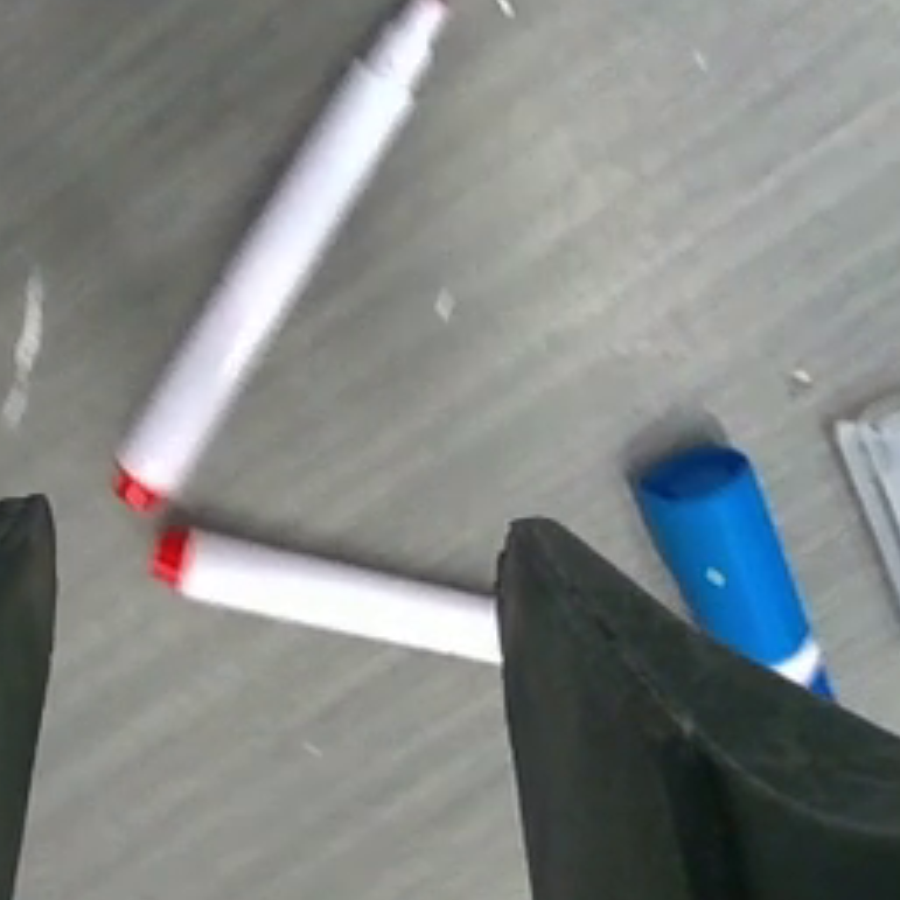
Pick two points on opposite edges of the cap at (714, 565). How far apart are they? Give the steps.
Actual size ~ 1.5 cm
Edge pixels: (680, 581), (776, 537)
Size in the image = sqrt((776 - 680)**2 + (581 - 537)**2) = 106 px
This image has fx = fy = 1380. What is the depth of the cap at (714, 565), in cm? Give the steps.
Depth = focal length * actual size / size in the image = 1380 * 1.5 / 106 = 19.5 cm
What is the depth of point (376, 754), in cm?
22.3
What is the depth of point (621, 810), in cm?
9.1
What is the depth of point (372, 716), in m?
0.220
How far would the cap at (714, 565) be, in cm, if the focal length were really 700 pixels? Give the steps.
Depth = focal length * actual size / size in the image = 700 * 1.5 / 106 = 9.9 cm
